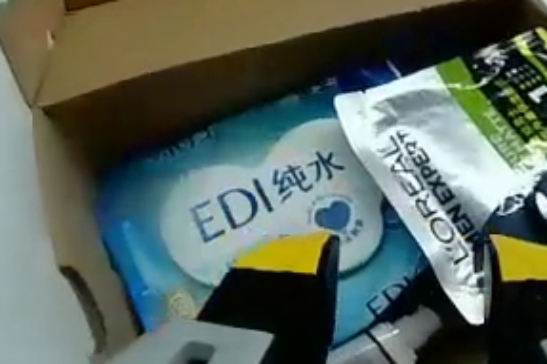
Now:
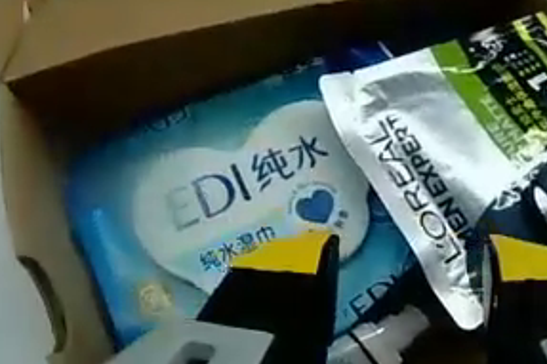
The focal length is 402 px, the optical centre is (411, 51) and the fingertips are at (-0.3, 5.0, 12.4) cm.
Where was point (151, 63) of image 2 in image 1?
[174, 87]
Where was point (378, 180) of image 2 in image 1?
[391, 190]
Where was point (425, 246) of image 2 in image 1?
[436, 250]
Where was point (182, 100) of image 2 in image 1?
[205, 120]
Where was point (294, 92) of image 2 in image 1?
[310, 111]
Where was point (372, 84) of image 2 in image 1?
[382, 102]
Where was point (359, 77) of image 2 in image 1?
[370, 95]
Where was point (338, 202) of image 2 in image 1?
[354, 212]
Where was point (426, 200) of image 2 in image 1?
[435, 207]
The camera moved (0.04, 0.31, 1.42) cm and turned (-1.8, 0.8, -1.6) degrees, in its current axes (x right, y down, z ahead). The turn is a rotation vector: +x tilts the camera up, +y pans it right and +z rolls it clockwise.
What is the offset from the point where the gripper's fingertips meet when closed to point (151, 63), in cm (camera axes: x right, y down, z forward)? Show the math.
In image 1: (174, 87)
Lens distortion: too large to triangulate
Depth by eye ≈ 13.1 cm
Right of the camera ≈ -10.0 cm
Down from the camera ≈ 0.5 cm
Offset = (right, down, depth) − fingertips = (-10.0, 0.5, 13.1) − (-0.3, 5.0, 12.4) = (-9.7, -4.5, 0.7) cm
Between the fingers? no
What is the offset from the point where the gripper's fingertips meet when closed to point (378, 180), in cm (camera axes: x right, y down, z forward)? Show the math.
In image 1: (391, 190)
Lens distortion: small
Without the rotation = (391, 190) rotated by (1.8, -0.8, 1.6) degrees = (382, 175)
Shift in y = 175 − 180 = -5 px, too small to triangulate
Depth by eye ≈ 15.1 cm
Right of the camera ≈ -1.3 cm
Down from the camera ≈ 5.0 cm
Offset = (right, down, depth) − fingertips = (-1.3, 5.0, 15.1) − (-0.3, 5.0, 12.4) = (-1.0, 0.0, 2.7) cm
Between the fingers? no
